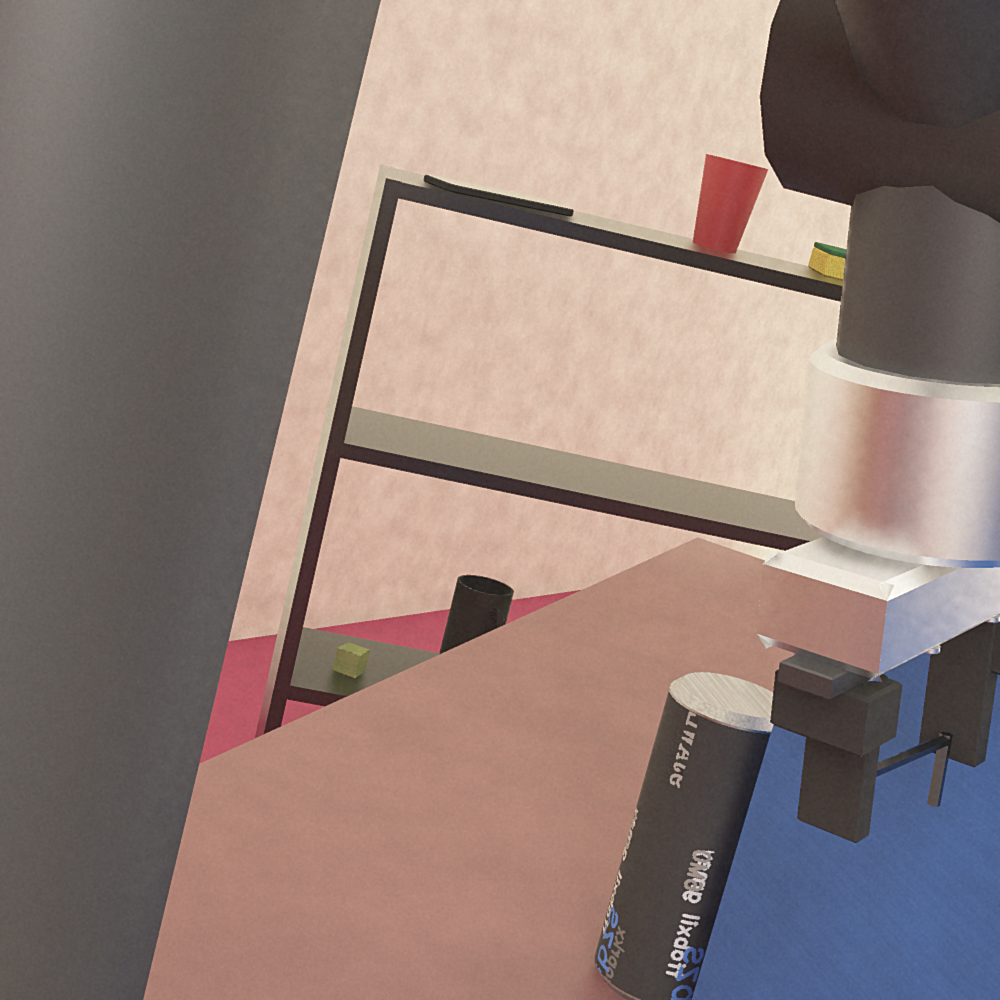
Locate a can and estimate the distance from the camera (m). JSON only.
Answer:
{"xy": [684, 836], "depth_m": 0.677}

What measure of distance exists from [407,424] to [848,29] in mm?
1572

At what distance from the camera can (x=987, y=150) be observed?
1.252ft

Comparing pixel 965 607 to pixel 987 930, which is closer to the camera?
pixel 965 607

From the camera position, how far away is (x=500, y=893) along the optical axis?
30.15 inches

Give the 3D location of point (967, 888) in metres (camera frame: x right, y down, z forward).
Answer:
(0.144, 0.119, 0.519)

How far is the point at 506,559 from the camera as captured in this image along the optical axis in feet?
13.916

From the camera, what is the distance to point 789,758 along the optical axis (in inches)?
24.60

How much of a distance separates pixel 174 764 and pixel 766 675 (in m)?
1.036

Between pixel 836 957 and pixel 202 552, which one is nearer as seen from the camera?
pixel 202 552

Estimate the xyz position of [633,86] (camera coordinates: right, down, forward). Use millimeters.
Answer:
(316, -977, 3991)

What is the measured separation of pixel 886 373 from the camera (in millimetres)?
413

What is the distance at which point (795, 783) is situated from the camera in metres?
0.618

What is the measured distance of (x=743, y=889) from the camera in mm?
642

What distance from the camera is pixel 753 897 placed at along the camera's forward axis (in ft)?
2.081

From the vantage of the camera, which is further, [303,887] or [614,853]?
[614,853]

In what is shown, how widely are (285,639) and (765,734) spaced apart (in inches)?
47.36

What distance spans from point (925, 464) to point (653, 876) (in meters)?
0.323
